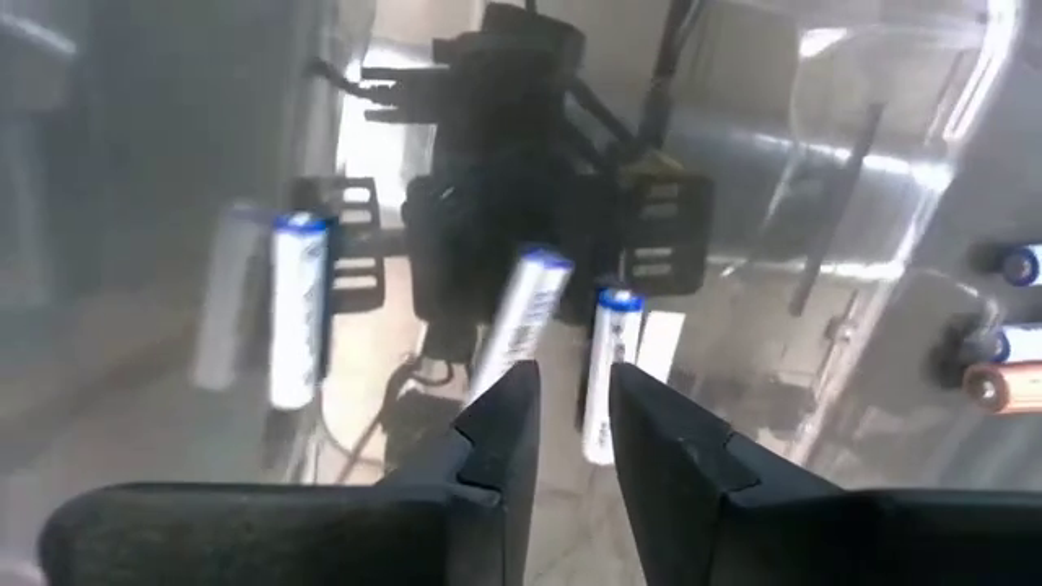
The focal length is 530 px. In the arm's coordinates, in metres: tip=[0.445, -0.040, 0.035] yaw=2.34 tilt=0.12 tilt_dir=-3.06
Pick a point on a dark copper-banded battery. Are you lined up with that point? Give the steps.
Dark copper-banded battery: at (1003, 384)
Where the gripper would land: (557, 342)
Error right in the picture ≈ 0.118 m
Error up in the picture ≈ -0.013 m
Picture right, in the arm's axes = (cos(yaw), sin(yaw)) = (cos(2.34), sin(2.34)) = (-0.696, 0.718)
Picture up, in the arm's axes = (-sin(yaw), cos(yaw)) = (-0.718, -0.696)
Move = error right × picture right + error up × picture up = 0.118 × (-0.696, 0.718) + (-0.013) × (-0.718, -0.696) = (-0.073, 0.094) m
Goal = tip + move = (0.445, -0.040) + (-0.073, 0.094) = (0.372, 0.054) m
Distance to move = √((-0.073)² + 0.094²) = 0.119 m
Lined up (within 0.02 m)? 0.119 ≥ 0.02, so no
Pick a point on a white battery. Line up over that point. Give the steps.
White battery: at (621, 306)
Where the gripper would land: (557, 342)
Error right in the picture ≈ 0.014 m
Error up in the picture ≈ 0.012 m
Picture right, in the arm's axes = (cos(yaw), sin(yaw)) = (cos(2.34), sin(2.34)) = (-0.696, 0.718)
Picture up, in the arm's axes = (-sin(yaw), cos(yaw)) = (-0.718, -0.696)
Move = error right × picture right + error up × picture up = 0.014 × (-0.696, 0.718) + 0.012 × (-0.718, -0.696) = (-0.018, 0.002) m
Goal = tip + move = (0.445, -0.040) + (-0.018, 0.002) = (0.427, -0.038) m
Distance to move = √((-0.018)² + 0.002²) = 0.018 m
Lined up before moving (within 0.02 m)? 0.018 < 0.02, so yes
